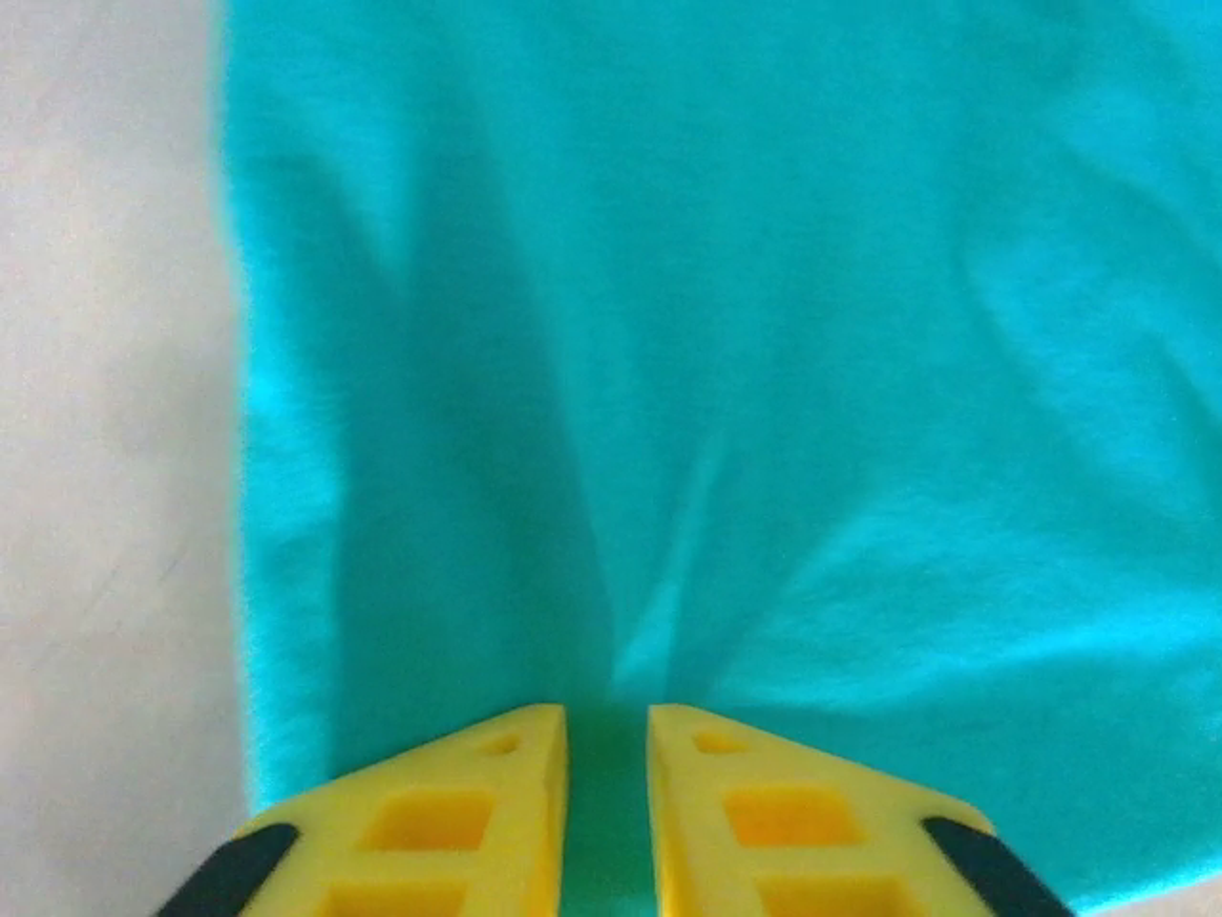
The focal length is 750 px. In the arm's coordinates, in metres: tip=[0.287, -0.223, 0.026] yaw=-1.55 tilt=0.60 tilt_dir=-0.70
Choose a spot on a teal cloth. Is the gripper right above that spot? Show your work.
Teal cloth: at (736, 358)
Going straight down, the gripper lands at: (587, 728)
Offset right in the picture ≈ 0.022 m
Offset up in the picture ≈ 0.049 m
Picture right, in the arm's axes = (cos(yaw), sin(yaw)) = (cos(-1.55), sin(-1.55)) = (0.021, -1.000)
Picture up, in the arm's axes = (-sin(yaw), cos(yaw)) = (1.000, 0.021)
Move = offset right * picture right + offset up * picture up = 0.022 * (0.021, -1.000) + 0.049 * (1.000, 0.021) = (0.049, -0.021) m
Target = tip + move = (0.287, -0.223) + (0.049, -0.021) = (0.336, -0.244) m
Distance to move = sqrt(0.049^2 + (-0.021)^2) = 0.053 m
Lined up (within 0.02 m)? 0.053 >= 0.02, so no
